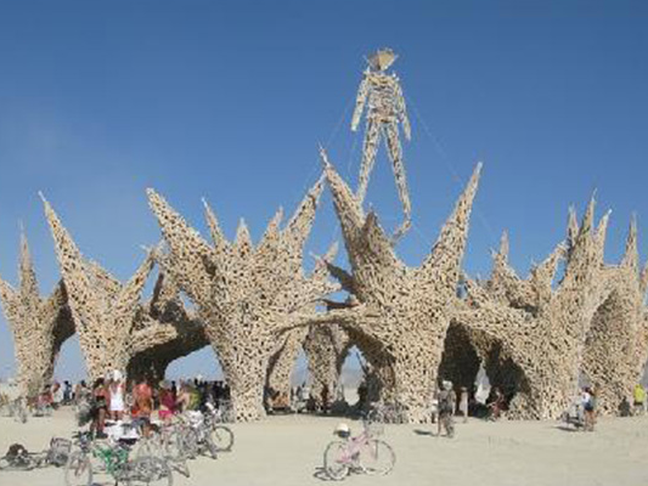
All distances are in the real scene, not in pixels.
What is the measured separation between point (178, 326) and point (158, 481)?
11.9 meters

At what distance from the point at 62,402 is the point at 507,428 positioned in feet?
46.2

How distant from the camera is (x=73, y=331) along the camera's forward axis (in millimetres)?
22264

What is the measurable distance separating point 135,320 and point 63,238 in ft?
9.42

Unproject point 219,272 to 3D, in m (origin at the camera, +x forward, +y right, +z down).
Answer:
(17.19, -2.16, 0.62)

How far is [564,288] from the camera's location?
1764 cm

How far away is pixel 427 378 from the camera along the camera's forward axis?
17.0 m

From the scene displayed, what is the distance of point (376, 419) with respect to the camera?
16945mm

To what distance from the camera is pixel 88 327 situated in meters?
18.9

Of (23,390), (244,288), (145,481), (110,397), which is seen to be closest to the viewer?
(145,481)

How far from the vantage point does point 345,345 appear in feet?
81.8

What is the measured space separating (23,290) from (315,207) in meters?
7.62

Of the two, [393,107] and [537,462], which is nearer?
[537,462]

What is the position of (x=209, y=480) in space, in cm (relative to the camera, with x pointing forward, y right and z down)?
(893, -123, 256)

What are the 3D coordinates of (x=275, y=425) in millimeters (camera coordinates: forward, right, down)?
(16251, -952, 3592)

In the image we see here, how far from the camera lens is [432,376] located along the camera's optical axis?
17031 millimetres

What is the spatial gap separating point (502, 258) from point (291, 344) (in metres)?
6.10

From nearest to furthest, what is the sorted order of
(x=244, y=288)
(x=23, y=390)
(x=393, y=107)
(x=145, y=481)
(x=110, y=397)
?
1. (x=145, y=481)
2. (x=110, y=397)
3. (x=244, y=288)
4. (x=23, y=390)
5. (x=393, y=107)

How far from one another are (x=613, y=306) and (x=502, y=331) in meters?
3.53

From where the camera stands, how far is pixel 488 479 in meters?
9.16

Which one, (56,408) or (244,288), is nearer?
(244,288)

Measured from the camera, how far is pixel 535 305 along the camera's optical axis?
18.1 metres

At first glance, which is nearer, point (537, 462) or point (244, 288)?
point (537, 462)
